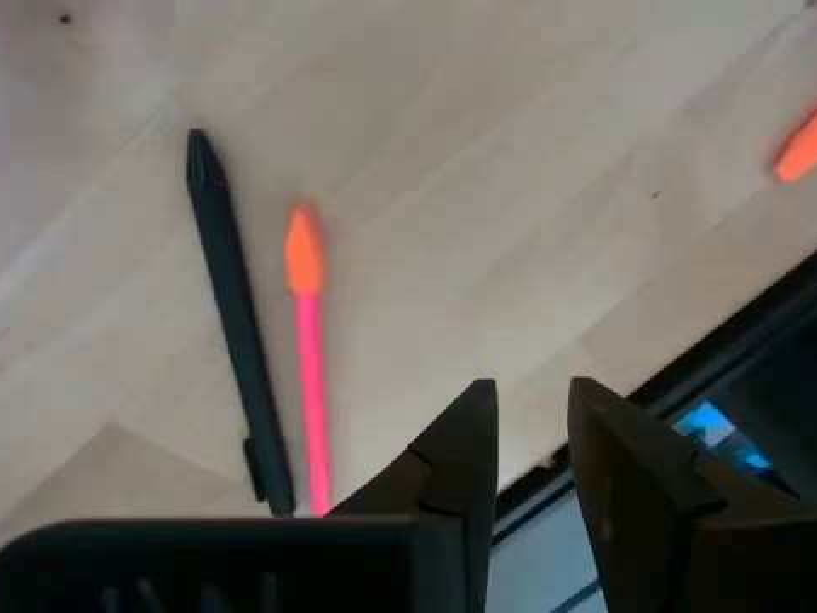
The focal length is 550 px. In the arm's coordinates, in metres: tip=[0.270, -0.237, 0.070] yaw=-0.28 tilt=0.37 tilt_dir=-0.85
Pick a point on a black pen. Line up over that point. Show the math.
Black pen: at (235, 324)
Where the gripper would land: (432, 247)
Error right in the picture ≈ -0.062 m
Error up in the picture ≈ -0.015 m
Picture right, in the arm's axes = (cos(yaw), sin(yaw)) = (cos(-0.28), sin(-0.28)) = (0.961, -0.276)
Picture up, in the arm's axes = (-sin(yaw), cos(yaw)) = (0.276, 0.961)
Move = error right * picture right + error up * picture up = -0.062 * (0.961, -0.276) + (-0.015) * (0.276, 0.961) = (-0.064, 0.003) m
New position = tip + move = (0.270, -0.237) + (-0.064, 0.003) = (0.206, -0.234) m
Distance to move = sqrt((-0.064)^2 + 0.003^2) = 0.064 m
Lined up before moving (within 0.02 m)? 0.064 >= 0.02, so no
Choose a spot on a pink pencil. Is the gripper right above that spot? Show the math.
Pink pencil: at (307, 368)
Where the gripper would land: (432, 247)
Error right in the picture ≈ -0.045 m
Error up in the picture ≈ -0.037 m
Picture right, in the arm's axes = (cos(yaw), sin(yaw)) = (cos(-0.28), sin(-0.28)) = (0.961, -0.276)
Picture up, in the arm's axes = (-sin(yaw), cos(yaw)) = (0.276, 0.961)
Move = error right * picture right + error up * picture up = -0.045 * (0.961, -0.276) + (-0.037) * (0.276, 0.961) = (-0.053, -0.023) m
New position = tip + move = (0.270, -0.237) + (-0.053, -0.023) = (0.217, -0.260) m
Distance to move = sqrt((-0.053)^2 + (-0.023)^2) = 0.058 m
Lined up (within 0.02 m)? 0.058 >= 0.02, so no
